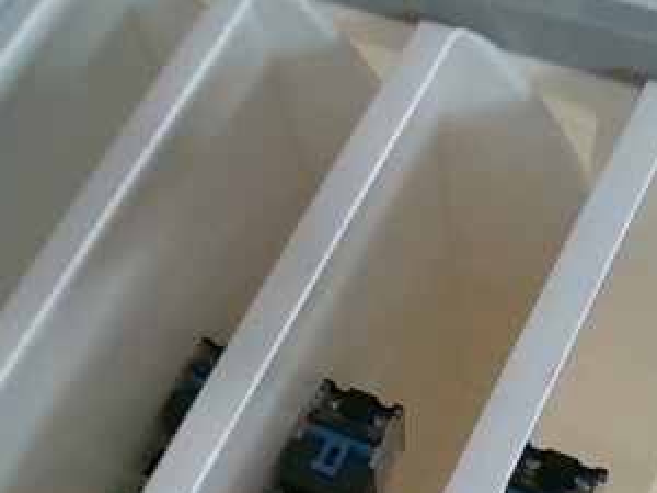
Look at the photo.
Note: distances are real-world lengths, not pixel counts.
Q: Please give distance of point (393, 196) from point (616, 200).
A: 6.4 centimetres
Q: how far away is point (333, 367) from the camera in this shot
A: 27.1 centimetres
Q: How far off is point (616, 200) from whoever took this picture?
A: 21.9 centimetres
Q: need distance point (386, 469) to point (189, 369)
A: 8.7 centimetres
